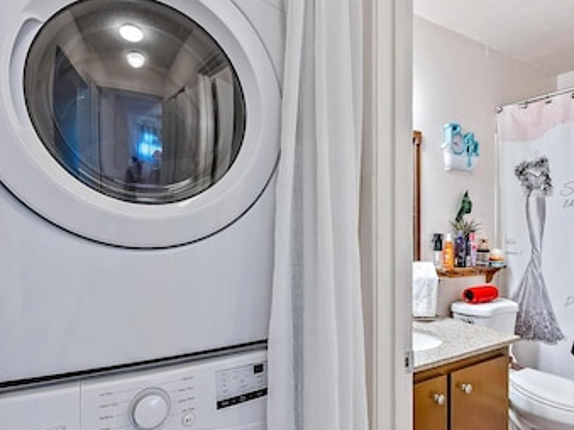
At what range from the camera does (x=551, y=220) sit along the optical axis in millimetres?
2208

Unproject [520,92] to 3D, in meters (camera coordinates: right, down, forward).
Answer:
(1.57, -0.81, 2.65)

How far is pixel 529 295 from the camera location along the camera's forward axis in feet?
7.56

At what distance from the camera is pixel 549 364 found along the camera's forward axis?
217 centimetres

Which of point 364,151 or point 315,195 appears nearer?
point 315,195

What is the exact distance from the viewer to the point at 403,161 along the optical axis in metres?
1.02

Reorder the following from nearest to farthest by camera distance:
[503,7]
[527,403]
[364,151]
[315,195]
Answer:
[315,195], [364,151], [527,403], [503,7]

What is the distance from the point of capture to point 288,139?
0.84 meters

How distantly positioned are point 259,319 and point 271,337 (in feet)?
0.17

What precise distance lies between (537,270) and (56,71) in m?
2.49

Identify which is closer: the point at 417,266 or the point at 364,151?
the point at 364,151

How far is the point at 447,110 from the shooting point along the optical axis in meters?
2.32

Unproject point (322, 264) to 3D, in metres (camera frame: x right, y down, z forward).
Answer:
(0.08, 0.11, 0.83)

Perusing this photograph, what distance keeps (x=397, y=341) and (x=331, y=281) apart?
317 mm

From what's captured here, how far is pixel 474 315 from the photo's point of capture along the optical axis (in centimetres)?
202

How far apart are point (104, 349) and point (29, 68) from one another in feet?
1.58

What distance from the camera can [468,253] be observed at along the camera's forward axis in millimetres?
2219

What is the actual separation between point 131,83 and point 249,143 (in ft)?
0.80

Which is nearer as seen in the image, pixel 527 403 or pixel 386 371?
pixel 386 371

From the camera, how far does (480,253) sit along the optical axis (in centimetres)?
230

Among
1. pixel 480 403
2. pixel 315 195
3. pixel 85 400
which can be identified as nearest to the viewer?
pixel 85 400

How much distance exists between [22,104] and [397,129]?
789mm

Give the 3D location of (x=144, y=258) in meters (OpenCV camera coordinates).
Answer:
(-0.25, 0.08, 0.72)
